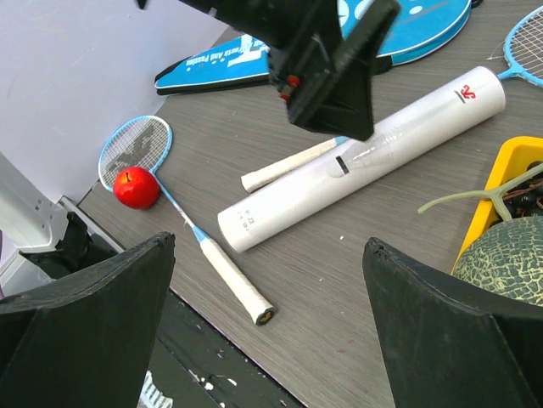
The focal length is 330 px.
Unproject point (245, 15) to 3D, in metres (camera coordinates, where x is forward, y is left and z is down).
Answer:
(0.222, 0.018, -0.126)

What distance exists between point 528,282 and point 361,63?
0.582ft

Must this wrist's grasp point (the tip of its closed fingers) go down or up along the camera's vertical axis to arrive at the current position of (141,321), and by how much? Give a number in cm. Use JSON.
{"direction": "down", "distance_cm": 2.2}

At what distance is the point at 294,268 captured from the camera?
44.5cm

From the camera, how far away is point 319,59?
230 mm

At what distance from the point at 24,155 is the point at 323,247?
677 mm

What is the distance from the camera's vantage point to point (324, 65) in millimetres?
223

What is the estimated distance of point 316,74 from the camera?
0.230 metres

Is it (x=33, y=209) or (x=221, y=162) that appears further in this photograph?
(x=221, y=162)

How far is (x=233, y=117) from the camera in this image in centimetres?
66.5

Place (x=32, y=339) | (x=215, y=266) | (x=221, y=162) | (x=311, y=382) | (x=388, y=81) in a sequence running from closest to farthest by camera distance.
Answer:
(x=32, y=339)
(x=311, y=382)
(x=215, y=266)
(x=388, y=81)
(x=221, y=162)

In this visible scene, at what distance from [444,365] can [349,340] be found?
31.9cm

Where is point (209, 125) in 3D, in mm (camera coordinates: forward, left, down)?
(687, 132, -162)

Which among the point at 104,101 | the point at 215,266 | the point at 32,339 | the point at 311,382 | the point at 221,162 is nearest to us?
the point at 32,339

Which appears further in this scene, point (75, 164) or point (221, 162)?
point (75, 164)

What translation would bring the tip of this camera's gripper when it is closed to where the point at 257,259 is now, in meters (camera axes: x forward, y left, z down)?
(0.327, 0.019, 0.062)

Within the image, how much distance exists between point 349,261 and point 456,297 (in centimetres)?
34.7

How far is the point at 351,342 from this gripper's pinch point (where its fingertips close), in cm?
27.6

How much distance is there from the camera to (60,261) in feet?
1.607

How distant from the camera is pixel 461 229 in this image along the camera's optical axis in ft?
1.252

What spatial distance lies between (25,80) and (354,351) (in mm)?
779

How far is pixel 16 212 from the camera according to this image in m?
0.408

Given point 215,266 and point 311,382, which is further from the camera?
point 215,266

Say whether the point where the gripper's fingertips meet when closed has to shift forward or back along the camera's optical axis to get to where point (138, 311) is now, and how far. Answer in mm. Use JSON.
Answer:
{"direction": "back", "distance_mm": 39}

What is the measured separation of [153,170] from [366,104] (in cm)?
52.3

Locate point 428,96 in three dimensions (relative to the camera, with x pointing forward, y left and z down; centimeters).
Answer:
(42.5, -20.0, -13.8)

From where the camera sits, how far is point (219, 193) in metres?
0.576
